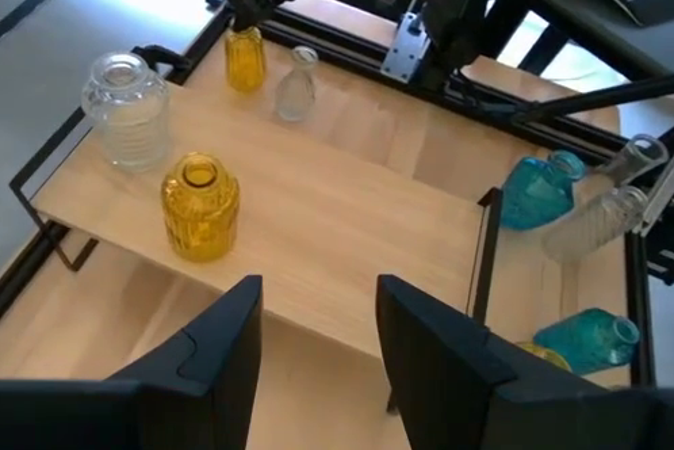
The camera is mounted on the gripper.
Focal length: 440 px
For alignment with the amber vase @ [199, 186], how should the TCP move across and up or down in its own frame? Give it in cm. left by 6.8 centimetres; down by 3.3 centimetres
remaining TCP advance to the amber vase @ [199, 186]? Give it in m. 0.212 metres
